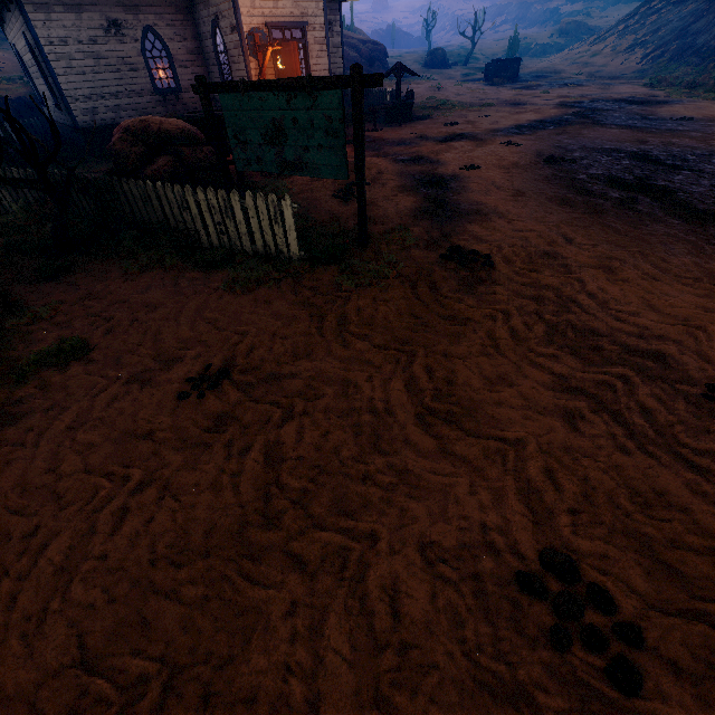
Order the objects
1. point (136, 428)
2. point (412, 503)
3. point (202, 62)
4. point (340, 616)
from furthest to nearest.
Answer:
point (202, 62), point (136, 428), point (412, 503), point (340, 616)

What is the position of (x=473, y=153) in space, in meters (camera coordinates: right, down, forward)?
(3.60, -6.34, 11.12)

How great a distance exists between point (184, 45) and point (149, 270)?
16.1 meters

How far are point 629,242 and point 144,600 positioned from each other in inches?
286

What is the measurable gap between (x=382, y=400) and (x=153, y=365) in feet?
8.30

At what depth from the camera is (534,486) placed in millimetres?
2562

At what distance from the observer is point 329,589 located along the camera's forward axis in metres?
2.13

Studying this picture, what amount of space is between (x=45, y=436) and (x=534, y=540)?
405 cm

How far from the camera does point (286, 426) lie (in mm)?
3092

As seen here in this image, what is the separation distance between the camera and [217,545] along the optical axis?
2.38 metres

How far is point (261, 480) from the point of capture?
2.74 meters

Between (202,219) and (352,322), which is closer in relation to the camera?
(352,322)

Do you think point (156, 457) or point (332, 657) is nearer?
point (332, 657)

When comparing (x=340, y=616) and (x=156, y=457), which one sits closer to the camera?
(x=340, y=616)

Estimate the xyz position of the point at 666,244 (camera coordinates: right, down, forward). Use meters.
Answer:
(4.77, -1.75, 5.52)

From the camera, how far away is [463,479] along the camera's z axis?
2.62 metres

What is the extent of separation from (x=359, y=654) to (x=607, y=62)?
169 ft

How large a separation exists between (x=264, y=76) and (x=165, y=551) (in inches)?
643

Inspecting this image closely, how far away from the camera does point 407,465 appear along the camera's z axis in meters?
2.73

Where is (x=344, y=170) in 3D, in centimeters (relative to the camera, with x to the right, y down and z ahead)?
(-20, -287, 549)

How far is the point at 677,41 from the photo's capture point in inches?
1250

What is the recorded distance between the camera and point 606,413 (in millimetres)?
3035

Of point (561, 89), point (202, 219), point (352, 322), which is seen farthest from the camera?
point (561, 89)
